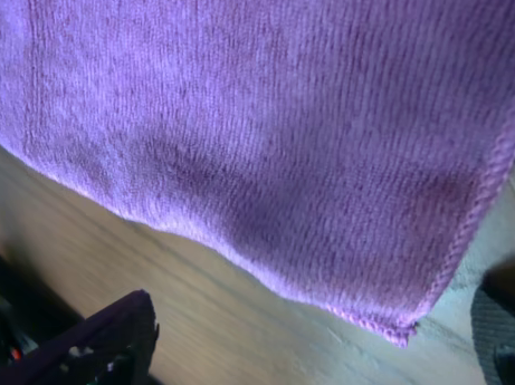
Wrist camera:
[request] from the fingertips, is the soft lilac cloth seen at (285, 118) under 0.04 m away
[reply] no
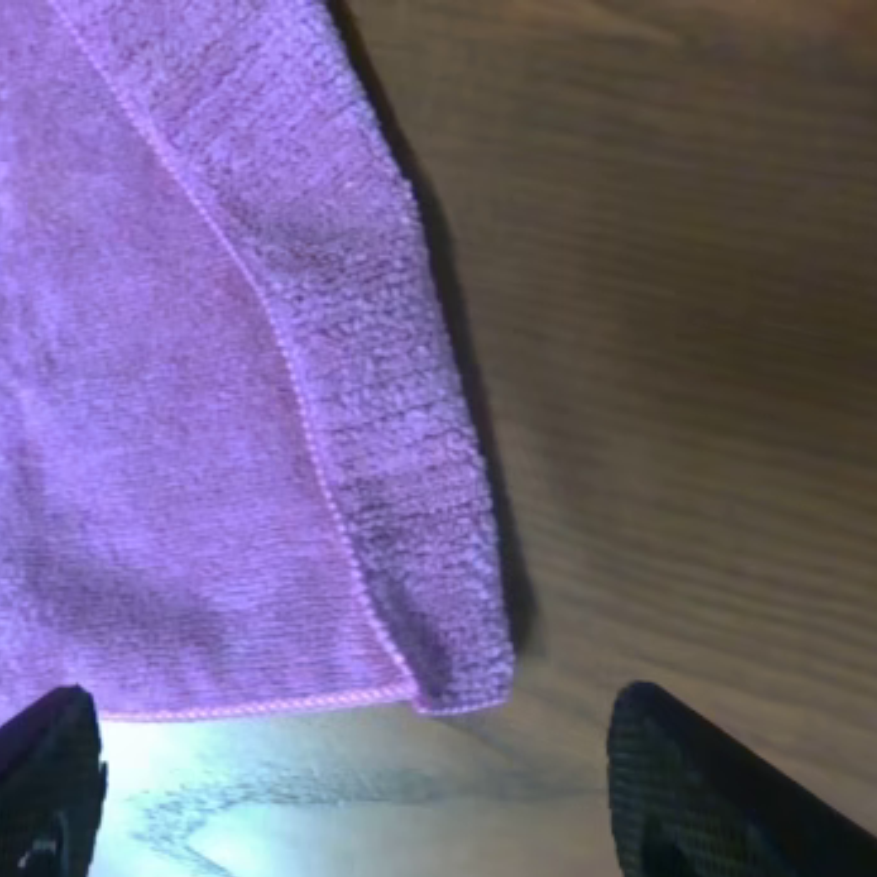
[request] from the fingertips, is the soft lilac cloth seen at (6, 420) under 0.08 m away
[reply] no
